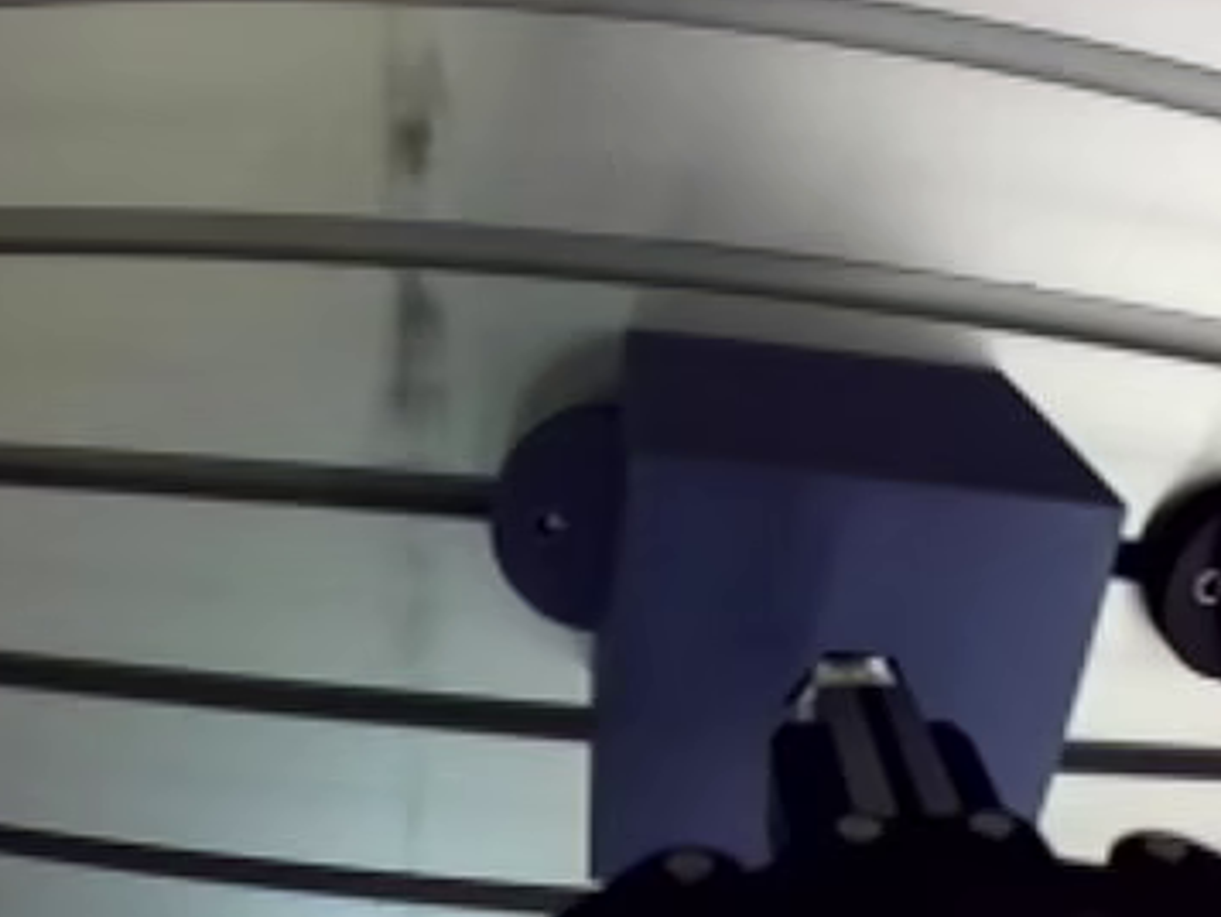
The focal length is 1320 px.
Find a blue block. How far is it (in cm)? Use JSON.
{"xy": [867, 511], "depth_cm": 18.5}
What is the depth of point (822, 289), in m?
0.246
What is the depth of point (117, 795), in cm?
29.1
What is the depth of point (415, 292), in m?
0.240
